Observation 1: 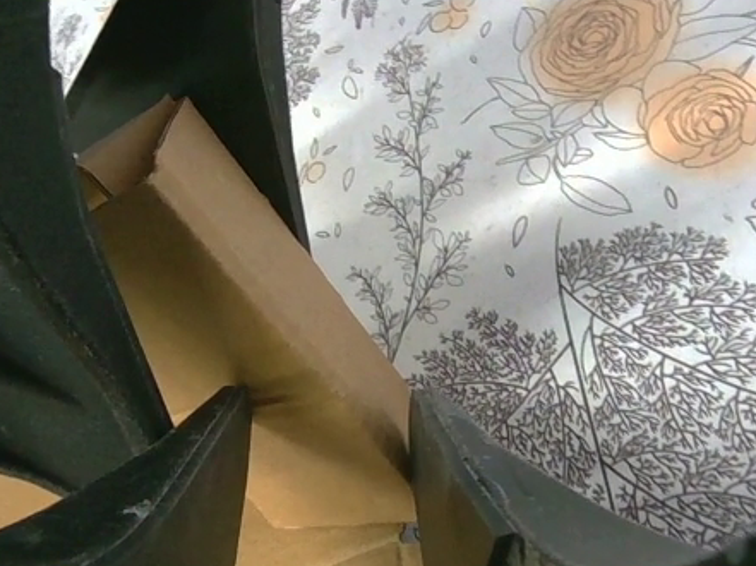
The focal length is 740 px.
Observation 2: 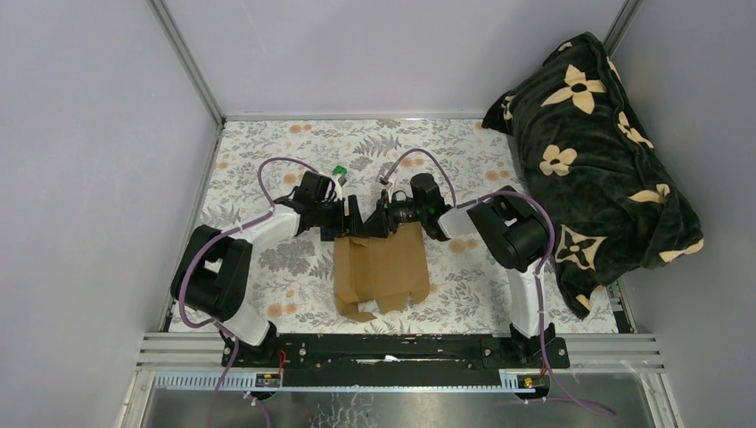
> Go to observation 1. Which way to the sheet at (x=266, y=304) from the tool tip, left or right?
Left
